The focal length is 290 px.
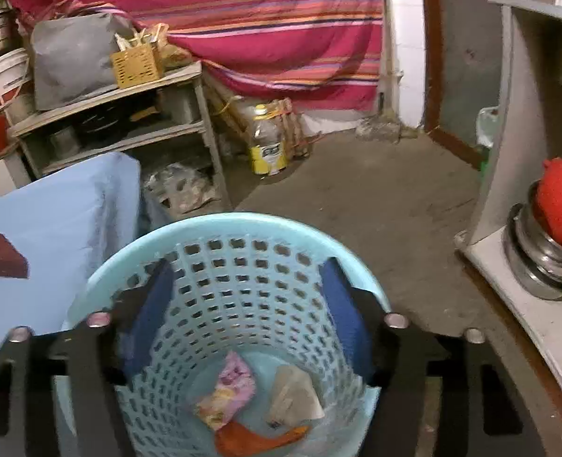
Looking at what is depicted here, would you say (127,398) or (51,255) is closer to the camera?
(127,398)

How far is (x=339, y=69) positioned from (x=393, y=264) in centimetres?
99.0

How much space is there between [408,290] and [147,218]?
72.5 centimetres

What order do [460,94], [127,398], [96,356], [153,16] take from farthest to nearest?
[460,94]
[153,16]
[127,398]
[96,356]

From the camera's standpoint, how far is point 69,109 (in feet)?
2.372

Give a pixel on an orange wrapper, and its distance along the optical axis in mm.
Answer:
(258, 438), 281 mm

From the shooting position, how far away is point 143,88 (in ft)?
2.463

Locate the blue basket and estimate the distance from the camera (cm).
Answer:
[197,229], 27.6 cm

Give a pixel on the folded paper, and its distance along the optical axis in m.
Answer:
(294, 393), 0.308 m

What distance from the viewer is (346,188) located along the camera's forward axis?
1.191 meters

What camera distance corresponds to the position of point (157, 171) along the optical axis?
3.566 ft

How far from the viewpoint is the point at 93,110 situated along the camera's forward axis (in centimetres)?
87.5

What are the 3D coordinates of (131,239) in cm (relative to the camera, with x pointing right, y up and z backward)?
(-19.7, -1.9, -34.8)

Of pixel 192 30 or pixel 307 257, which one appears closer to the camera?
pixel 307 257

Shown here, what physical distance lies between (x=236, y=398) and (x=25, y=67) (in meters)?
1.415

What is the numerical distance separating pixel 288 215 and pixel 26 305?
94.4cm

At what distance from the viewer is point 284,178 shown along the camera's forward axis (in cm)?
128.9

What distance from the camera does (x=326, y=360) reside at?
0.293 metres

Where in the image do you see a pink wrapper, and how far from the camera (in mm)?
[228,391], 321 mm

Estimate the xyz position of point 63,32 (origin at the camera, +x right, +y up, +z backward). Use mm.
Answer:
(-759, 677, -625)

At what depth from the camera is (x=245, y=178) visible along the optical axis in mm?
1304
